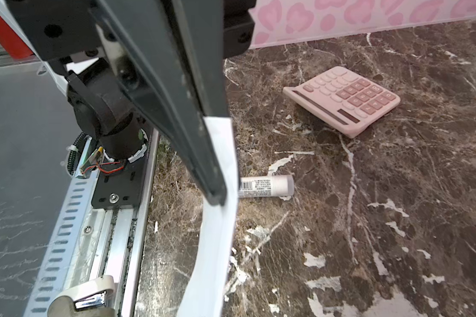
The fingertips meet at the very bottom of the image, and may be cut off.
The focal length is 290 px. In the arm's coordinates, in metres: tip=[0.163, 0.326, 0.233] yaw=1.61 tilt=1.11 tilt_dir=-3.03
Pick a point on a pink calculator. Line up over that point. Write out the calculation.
Pink calculator: pixel (341, 97)
Spot straight below the gripper: (206, 312)
Gap right in the image ≈ 0.175 m
Gap up in the image ≈ 0.302 m
Image right, in the arm's axes = (cos(yaw), sin(yaw)) = (cos(1.61), sin(1.61)) = (-0.039, 0.999)
Image up, in the arm's axes = (-sin(yaw), cos(yaw)) = (-0.999, -0.039)
Move = gap right * image right + gap up * image up = 0.175 * (-0.039, 0.999) + 0.302 * (-0.999, -0.039) = (-0.309, 0.163) m
New position = tip + move = (0.163, 0.326) + (-0.309, 0.163) = (-0.146, 0.489) m
Length of the move = sqrt((-0.309)^2 + 0.163^2) = 0.349 m
Already lined up (within 0.02 m)? 0.349 >= 0.02, so no
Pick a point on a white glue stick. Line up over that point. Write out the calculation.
White glue stick: pixel (267, 186)
Spot straight below the gripper: (206, 312)
Gap right in the image ≈ 0.045 m
Gap up in the image ≈ 0.164 m
Image right, in the arm's axes = (cos(yaw), sin(yaw)) = (cos(1.61), sin(1.61)) = (-0.039, 0.999)
Image up, in the arm's axes = (-sin(yaw), cos(yaw)) = (-0.999, -0.039)
Move = gap right * image right + gap up * image up = 0.045 * (-0.039, 0.999) + 0.164 * (-0.999, -0.039) = (-0.166, 0.039) m
New position = tip + move = (0.163, 0.326) + (-0.166, 0.039) = (-0.003, 0.365) m
Length of the move = sqrt((-0.166)^2 + 0.039^2) = 0.171 m
Already lined up (within 0.02 m)? 0.171 >= 0.02, so no
